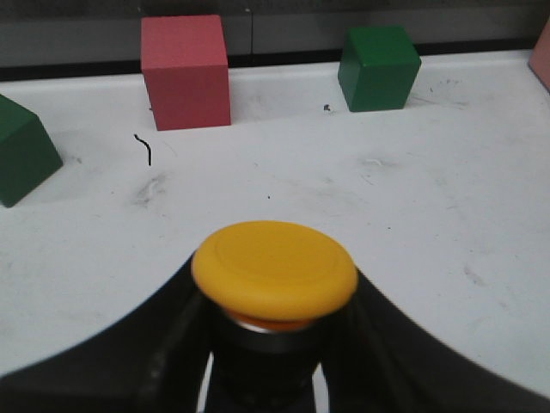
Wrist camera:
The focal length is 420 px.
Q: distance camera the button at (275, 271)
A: approx. 0.097 m
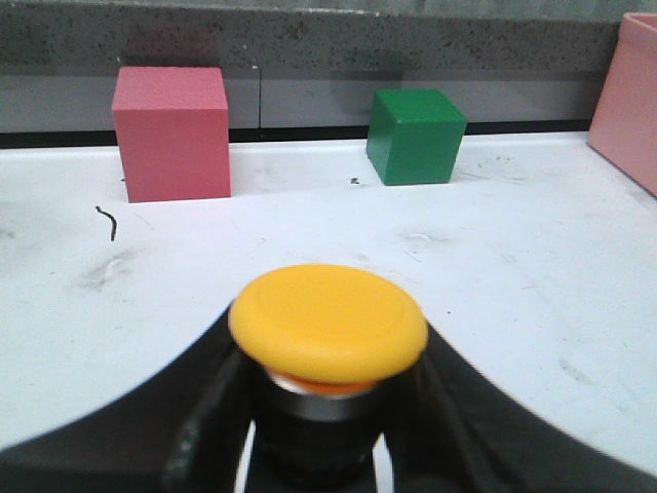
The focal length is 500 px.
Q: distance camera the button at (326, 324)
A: approx. 0.097 m
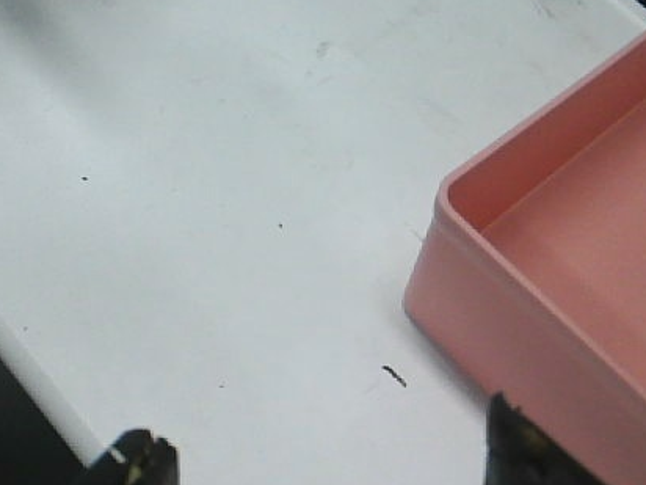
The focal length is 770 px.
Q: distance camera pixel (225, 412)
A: approx. 0.363 m
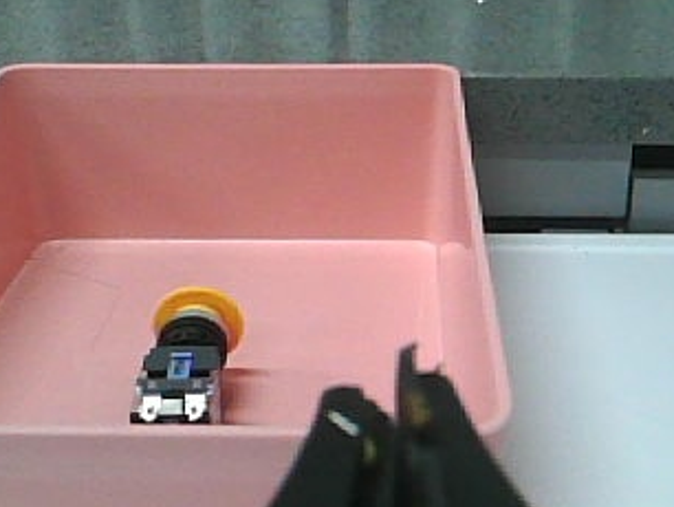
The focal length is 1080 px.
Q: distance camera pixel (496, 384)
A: approx. 0.299 m
